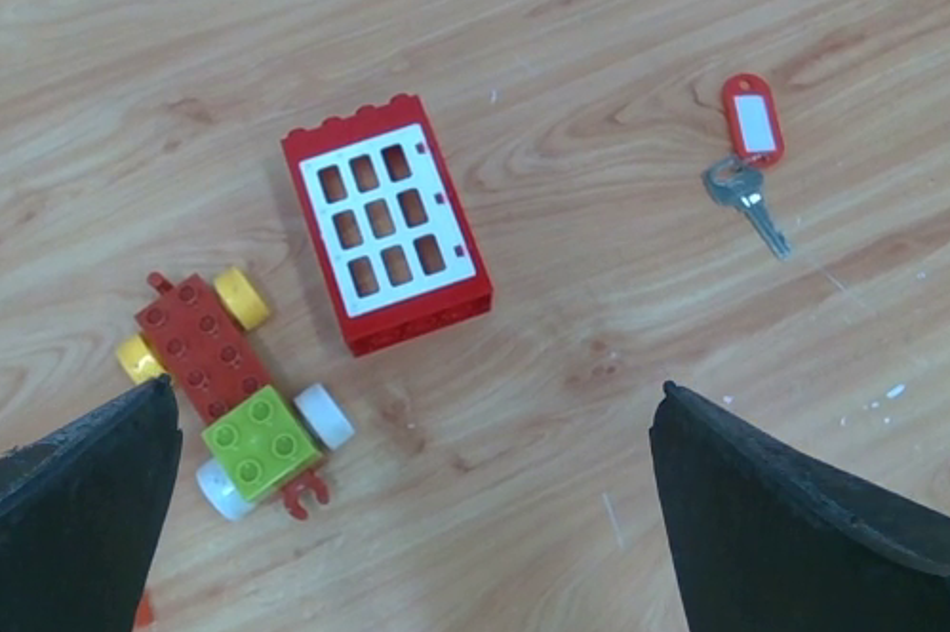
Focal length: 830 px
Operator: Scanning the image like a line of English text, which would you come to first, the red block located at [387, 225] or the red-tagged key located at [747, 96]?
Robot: the red block
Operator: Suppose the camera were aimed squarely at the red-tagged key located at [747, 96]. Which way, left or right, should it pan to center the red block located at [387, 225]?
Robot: left
